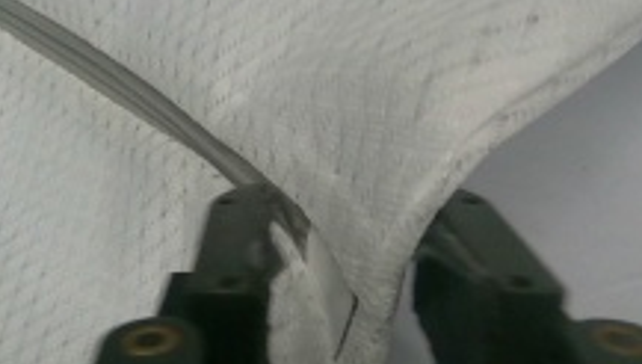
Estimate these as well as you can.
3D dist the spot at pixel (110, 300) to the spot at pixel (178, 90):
6 centimeters.
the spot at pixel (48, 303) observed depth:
17 centimeters.
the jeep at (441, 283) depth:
No jeep visible.
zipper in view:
True.
